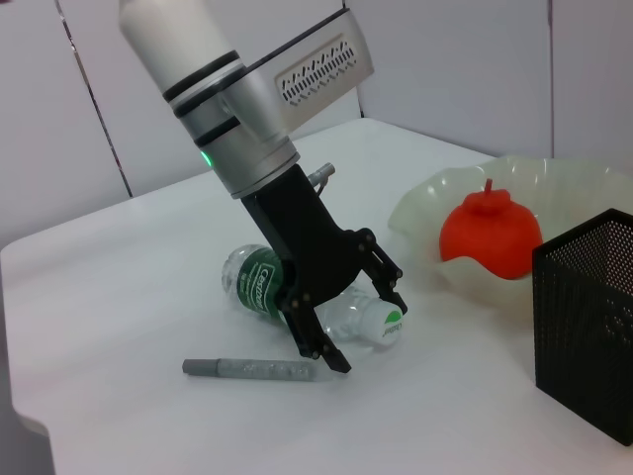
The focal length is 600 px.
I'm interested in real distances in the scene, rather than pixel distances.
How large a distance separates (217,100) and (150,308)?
1.029 feet

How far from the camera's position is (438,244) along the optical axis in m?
0.56

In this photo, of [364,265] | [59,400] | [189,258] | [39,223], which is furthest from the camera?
[39,223]

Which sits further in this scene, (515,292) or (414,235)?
(414,235)

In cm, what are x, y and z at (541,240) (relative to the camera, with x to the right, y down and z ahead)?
(19.1, 0.2, 52.7)

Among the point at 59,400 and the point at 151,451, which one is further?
the point at 59,400

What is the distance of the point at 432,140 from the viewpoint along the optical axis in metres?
0.86

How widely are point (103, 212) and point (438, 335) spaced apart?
0.57 m

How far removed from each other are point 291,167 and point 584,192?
12.61 inches

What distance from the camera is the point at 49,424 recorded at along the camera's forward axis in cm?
47.7

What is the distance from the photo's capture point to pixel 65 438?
0.46 metres

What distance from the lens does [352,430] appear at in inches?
16.07

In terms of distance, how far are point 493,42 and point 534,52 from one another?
62 millimetres

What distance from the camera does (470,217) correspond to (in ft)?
1.71

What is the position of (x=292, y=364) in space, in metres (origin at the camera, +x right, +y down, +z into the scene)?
(-0.024, 0.097, 0.464)

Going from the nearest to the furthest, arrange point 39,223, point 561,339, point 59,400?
point 561,339, point 59,400, point 39,223

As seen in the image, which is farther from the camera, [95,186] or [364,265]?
[95,186]

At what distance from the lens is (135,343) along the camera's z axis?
1.811ft

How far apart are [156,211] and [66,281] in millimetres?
173

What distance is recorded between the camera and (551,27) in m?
0.61

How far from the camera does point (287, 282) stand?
40.6 centimetres

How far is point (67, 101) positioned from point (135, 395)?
1.640 feet

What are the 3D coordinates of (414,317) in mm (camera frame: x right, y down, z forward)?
(78, 66, 506)
